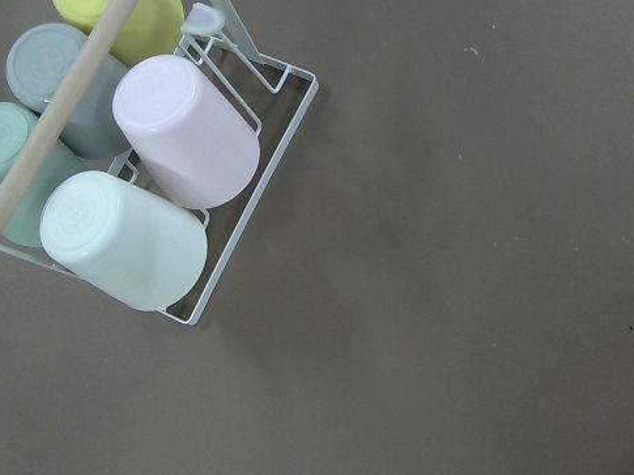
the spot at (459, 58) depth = 19.3 inches
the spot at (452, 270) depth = 17.8 inches
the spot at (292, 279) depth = 18.6 inches
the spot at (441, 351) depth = 17.3 inches
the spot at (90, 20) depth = 15.0 inches
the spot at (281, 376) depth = 17.9 inches
